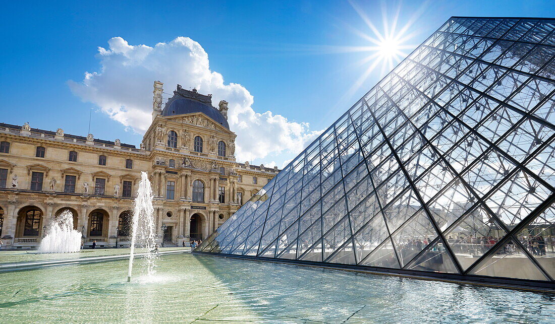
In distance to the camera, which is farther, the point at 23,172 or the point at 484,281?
the point at 23,172

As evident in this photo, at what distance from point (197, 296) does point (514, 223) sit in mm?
7474

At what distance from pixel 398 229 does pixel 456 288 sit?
2904 mm

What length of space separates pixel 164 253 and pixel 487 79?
21392 millimetres

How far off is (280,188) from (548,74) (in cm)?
1231

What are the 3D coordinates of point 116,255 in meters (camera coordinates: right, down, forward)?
(-9.59, 5.55, 18.73)

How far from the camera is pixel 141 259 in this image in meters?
17.2

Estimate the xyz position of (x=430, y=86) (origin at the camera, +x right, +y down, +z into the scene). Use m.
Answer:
(6.94, -3.42, 14.32)

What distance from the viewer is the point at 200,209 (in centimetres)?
4188

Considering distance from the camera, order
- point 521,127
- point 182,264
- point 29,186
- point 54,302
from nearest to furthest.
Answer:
point 54,302 < point 521,127 < point 182,264 < point 29,186

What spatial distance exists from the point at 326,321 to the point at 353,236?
6.29 metres

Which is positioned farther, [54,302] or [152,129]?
[152,129]

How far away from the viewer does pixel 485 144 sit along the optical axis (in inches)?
385

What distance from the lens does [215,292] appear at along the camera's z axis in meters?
6.92

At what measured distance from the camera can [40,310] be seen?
5340 millimetres

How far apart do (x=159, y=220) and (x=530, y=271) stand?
37288mm

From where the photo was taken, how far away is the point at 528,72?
34.9ft

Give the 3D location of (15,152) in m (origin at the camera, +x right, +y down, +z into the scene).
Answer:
(-28.36, -0.98, 34.09)

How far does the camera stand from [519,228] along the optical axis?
7223 mm

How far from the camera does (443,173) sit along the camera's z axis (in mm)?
11578

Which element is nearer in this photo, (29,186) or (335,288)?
(335,288)

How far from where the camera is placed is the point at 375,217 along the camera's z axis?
1045 cm

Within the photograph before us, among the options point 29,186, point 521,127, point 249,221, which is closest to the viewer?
point 521,127
